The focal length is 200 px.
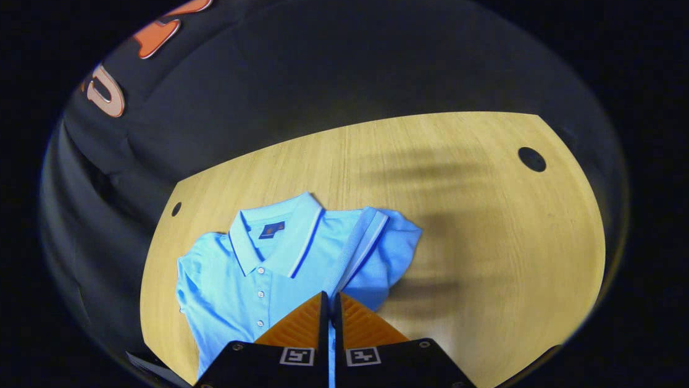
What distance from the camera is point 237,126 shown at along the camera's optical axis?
332 millimetres

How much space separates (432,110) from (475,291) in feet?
1.021

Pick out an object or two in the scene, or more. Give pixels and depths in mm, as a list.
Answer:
- light blue polo shirt [241, 283]: 214 mm
- wooden table [488, 241]: 166 mm

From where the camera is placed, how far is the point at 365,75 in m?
0.240

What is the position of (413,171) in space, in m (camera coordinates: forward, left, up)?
(0.249, -0.090, 0.034)

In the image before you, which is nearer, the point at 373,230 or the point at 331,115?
the point at 373,230

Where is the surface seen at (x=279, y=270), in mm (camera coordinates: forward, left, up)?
(211, 76, -103)

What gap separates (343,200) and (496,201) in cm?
19.7

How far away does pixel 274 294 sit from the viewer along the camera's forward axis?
19.6cm

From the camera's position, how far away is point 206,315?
18.4cm

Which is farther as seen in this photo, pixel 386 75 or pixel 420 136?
pixel 420 136

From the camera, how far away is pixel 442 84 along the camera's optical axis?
0.776 ft

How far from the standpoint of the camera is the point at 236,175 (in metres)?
0.380

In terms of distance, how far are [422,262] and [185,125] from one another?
50.6 centimetres

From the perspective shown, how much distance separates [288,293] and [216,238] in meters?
0.170

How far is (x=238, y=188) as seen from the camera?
1.148ft

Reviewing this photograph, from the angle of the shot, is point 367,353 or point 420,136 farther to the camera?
point 420,136

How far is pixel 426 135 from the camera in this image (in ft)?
0.916
